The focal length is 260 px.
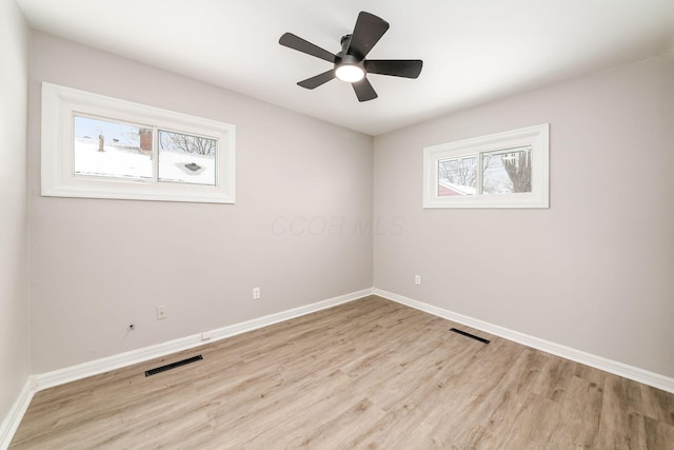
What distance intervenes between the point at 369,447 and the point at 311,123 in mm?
3282

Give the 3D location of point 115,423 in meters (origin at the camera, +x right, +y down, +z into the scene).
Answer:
(-1.36, 1.21, 1.60)

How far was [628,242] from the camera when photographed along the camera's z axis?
7.04 feet

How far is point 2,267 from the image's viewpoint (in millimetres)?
1459

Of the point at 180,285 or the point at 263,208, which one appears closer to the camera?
the point at 180,285

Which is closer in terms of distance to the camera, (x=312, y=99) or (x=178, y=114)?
(x=178, y=114)

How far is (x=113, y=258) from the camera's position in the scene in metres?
2.15

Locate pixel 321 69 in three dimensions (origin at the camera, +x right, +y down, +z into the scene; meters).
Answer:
(-0.13, -1.37, 2.31)

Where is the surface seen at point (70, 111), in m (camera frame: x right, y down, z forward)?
(-2.05, -0.87, 2.01)

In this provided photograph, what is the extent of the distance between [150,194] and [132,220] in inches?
10.4

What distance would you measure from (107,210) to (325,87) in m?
2.22

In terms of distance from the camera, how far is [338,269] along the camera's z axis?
3.80m

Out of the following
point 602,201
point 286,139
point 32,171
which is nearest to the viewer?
point 32,171

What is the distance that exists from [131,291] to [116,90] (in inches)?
65.8

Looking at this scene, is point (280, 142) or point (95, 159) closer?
point (95, 159)

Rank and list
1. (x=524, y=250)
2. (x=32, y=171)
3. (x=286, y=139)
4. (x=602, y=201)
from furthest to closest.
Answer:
(x=286, y=139)
(x=524, y=250)
(x=602, y=201)
(x=32, y=171)

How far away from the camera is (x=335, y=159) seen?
3736mm

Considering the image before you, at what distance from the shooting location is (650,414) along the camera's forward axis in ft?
5.65

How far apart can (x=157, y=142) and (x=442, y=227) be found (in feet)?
10.7

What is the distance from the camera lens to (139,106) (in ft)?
7.32

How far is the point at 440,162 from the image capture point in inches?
137

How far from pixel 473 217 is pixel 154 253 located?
334cm

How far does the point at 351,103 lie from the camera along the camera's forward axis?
300 centimetres
